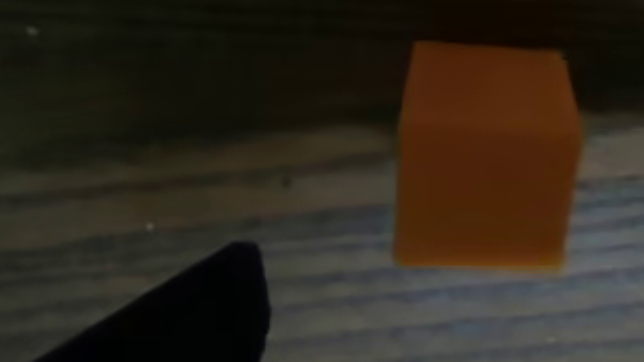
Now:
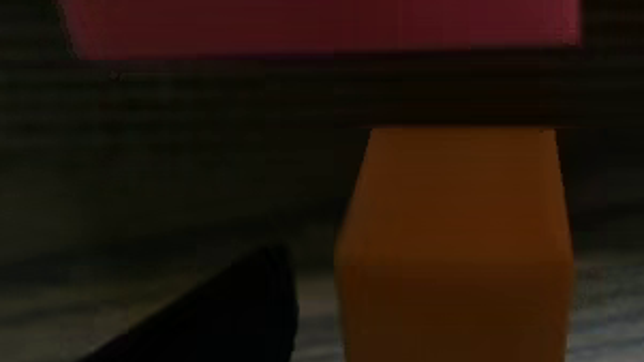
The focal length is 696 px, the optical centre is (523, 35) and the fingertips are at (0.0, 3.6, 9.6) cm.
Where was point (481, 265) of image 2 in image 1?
[513, 133]
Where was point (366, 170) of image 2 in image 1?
[413, 68]
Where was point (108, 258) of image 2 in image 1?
[175, 139]
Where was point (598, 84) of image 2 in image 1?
[602, 18]
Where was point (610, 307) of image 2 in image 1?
[595, 215]
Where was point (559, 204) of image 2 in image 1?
[571, 100]
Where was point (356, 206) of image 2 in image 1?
[408, 90]
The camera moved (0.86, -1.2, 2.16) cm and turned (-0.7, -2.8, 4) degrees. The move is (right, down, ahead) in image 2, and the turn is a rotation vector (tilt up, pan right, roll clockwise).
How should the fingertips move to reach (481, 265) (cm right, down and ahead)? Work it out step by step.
Match in image 1: (513, 133)
Lens distortion: small
Without the rotation = (513, 133) rotated by (0.7, 2.8, -4) degrees = (554, 124)
Parallax in y = 124 − 265 = -141 px
Pixels from centre = 124 − 35 = 89 px
Depth = (focal length × move down − pixels from centre × move ahead) / parallax = (696 × (-1.2) − 89 × 2.16) / (-141) = (-835.2 − 192.24) / (-141) = -1027.44 / (-141) = 7.3 cm
Right of the camera = (x − centre x) × depth / focal length = (481 − 523) × 7.3 / 696 = -0.4 cm
Down from the camera = (y − centre y) × depth / focal length = (265 − 35) × 7.3 / 696 = 2.4 cm
Offset = (right, down, depth) − fingertips = (-0.4, 2.4, 7.3) − (0.0, 3.6, 9.6) = (-0.4, -1.2, -2.3) cm
If I closed now, would that point be between the fingertips? no
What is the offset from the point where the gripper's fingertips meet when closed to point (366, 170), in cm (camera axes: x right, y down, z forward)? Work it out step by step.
Match in image 1: (413, 68)
Lens distortion: small
Without the rotation = (413, 68) rotated by (0.7, 2.8, -4) degrees = (450, 66)
Parallax in y = 66 − 170 = -104 px
Pixels from centre = 66 − 35 = 31 px
Depth = (focal length × move down − pixels from centre × move ahead) / parallax = (696 × (-1.2) − 31 × 2.16) / (-104) = (-835.2 − 66.96) / (-104) = -902.16 / (-104) = 8.7 cm
Right of the camera = (x − centre x) × depth / focal length = (366 − 523) × 8.7 / 696 = -2.0 cm
Down from the camera = (y − centre y) × depth / focal length = (170 − 35) × 8.7 / 696 = 1.7 cm
Offset = (right, down, depth) − fingertips = (-2.0, 1.7, 8.7) − (0.0, 3.6, 9.6) = (-2.0, -1.9, -0.9) cm
If I closed now, would that point be between the fingertips? no
